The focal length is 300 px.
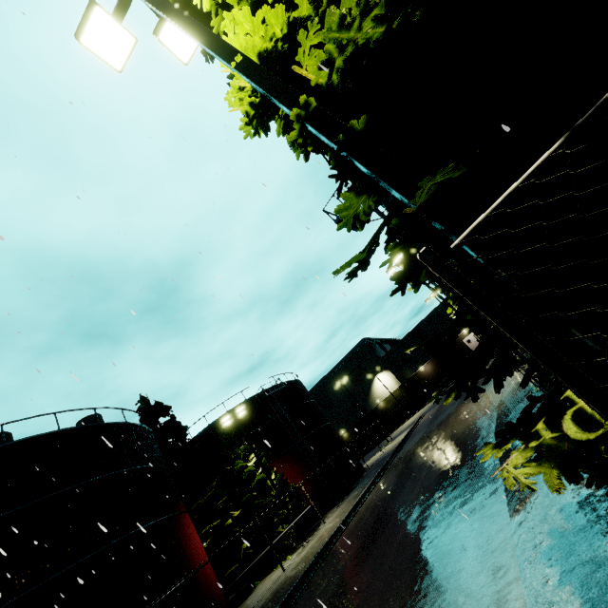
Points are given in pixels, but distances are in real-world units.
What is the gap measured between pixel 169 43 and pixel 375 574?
1331 centimetres

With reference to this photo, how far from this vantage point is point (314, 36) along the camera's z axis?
2273mm

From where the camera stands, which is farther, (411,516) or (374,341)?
(374,341)

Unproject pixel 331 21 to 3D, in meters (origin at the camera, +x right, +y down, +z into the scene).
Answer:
(0.20, -2.05, 2.20)

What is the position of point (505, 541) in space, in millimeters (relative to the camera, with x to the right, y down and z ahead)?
(3663, 4300, 5516)

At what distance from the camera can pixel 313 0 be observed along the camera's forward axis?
3459 millimetres

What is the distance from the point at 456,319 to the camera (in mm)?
3709

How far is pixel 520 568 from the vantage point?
4684 millimetres

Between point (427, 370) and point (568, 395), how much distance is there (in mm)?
59859

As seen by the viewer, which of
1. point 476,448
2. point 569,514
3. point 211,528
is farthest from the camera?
point 211,528

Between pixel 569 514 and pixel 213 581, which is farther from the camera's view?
pixel 213 581

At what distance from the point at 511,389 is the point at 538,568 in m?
13.1

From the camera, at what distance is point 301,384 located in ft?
123

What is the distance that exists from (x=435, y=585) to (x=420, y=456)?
44.2ft

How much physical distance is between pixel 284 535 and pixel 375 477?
758 cm

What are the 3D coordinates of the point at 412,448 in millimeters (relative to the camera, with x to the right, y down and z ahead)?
(8140, 10842, 22750)

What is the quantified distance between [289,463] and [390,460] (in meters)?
9.13

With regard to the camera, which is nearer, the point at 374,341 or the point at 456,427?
the point at 456,427

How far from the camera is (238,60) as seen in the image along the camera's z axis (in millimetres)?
3316

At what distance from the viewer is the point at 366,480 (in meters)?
26.0

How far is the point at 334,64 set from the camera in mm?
2426

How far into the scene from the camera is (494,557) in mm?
5363

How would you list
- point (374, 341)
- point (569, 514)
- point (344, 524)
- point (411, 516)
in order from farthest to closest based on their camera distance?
point (374, 341)
point (344, 524)
point (411, 516)
point (569, 514)
